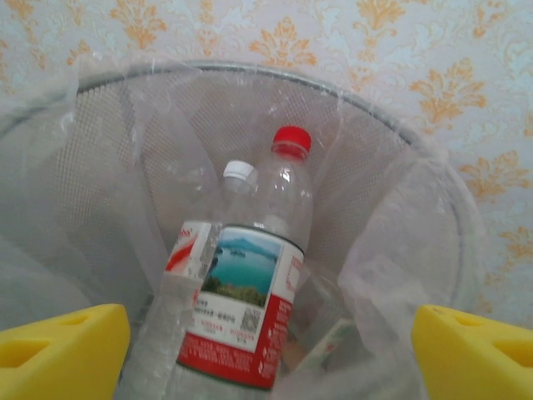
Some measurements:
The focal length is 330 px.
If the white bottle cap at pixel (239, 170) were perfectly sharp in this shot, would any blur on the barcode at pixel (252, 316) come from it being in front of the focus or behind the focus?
In front of the focus

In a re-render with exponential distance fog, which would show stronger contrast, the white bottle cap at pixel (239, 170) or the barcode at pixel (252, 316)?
The barcode

